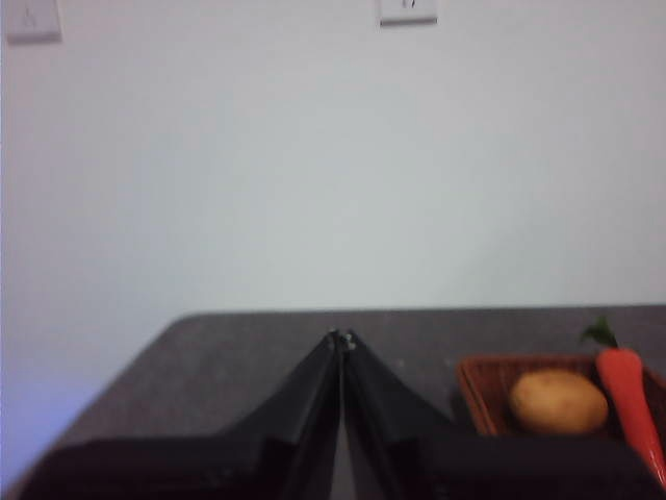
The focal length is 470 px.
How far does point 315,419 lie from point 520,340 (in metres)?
0.679

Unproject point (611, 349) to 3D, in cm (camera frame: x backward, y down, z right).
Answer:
(-48.7, 10.1, 27.7)

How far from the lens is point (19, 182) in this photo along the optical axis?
31.22 inches

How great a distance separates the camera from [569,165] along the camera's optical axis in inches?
30.22

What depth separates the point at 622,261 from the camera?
808mm

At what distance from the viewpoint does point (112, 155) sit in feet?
2.561

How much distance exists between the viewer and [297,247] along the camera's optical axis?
2.659 feet

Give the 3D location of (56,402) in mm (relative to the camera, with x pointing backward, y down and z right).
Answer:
(-885, 283, -529)

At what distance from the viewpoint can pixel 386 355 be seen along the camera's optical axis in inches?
26.33

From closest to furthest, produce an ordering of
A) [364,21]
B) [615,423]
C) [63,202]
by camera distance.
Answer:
1. [615,423]
2. [364,21]
3. [63,202]

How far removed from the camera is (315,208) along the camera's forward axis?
794mm

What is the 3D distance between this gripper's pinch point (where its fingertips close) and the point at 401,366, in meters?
0.535

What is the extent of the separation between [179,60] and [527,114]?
553 mm

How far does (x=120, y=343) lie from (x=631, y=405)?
78.6 cm

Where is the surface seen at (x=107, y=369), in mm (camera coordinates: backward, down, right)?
(-869, 217, -426)

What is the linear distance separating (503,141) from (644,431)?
483mm

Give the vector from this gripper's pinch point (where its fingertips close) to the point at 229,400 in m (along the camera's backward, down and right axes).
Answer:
(-0.442, 0.149, -0.134)

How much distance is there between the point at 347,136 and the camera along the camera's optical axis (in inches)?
30.17

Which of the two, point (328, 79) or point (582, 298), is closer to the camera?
point (328, 79)

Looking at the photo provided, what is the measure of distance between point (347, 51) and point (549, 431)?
0.591 meters

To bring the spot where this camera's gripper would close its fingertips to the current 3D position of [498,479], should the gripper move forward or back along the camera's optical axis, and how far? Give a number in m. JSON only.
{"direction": "back", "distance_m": 0.071}

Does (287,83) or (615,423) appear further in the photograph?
(287,83)

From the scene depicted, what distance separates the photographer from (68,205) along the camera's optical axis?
80.0 centimetres

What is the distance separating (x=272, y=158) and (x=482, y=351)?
0.442m

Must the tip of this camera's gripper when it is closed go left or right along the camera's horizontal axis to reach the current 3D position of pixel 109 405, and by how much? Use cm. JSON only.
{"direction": "left", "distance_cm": 27.4}

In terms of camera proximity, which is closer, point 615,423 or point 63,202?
point 615,423

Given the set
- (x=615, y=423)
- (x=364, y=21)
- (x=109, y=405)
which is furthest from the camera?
(x=364, y=21)
